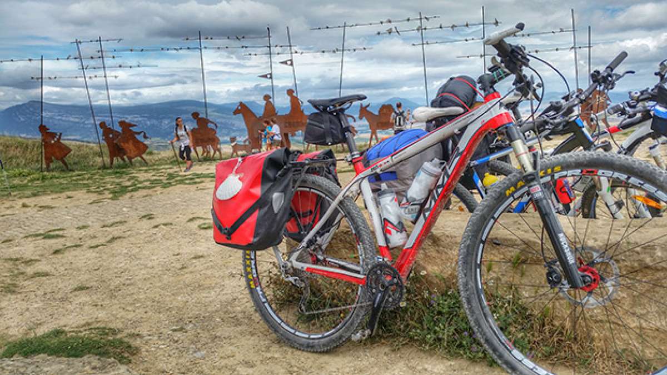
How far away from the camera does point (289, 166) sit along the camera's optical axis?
3.24 meters

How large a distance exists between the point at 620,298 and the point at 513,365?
2.53 feet

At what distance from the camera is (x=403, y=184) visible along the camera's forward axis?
3.28m

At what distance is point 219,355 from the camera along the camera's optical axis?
132 inches

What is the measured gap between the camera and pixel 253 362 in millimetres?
3223

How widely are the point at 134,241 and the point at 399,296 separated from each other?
507 cm

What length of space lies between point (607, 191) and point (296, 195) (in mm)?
2165

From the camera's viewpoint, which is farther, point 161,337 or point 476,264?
point 161,337

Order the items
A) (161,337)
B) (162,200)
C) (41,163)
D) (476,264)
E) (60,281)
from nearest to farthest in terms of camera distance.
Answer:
(476,264) → (161,337) → (60,281) → (162,200) → (41,163)

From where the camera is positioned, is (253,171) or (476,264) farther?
(253,171)

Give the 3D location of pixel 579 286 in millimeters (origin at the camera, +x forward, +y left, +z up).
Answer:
(2412, -1141, -459)

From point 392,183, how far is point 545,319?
3.87 ft

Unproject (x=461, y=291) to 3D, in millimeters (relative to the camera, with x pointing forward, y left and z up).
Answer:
(2607, -640, -524)

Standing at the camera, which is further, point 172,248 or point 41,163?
point 41,163

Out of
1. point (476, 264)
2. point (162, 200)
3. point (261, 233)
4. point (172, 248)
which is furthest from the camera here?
point (162, 200)

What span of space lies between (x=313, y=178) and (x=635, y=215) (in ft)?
7.15

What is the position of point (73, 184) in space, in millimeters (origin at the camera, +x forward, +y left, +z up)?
(13695, 6845, 73)

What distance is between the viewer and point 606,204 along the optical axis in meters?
3.83

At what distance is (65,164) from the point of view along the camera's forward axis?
18.5 metres

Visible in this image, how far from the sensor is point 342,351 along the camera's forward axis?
10.6ft

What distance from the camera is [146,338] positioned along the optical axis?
3678mm

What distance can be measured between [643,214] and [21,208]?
413 inches

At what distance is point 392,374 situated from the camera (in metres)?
2.93
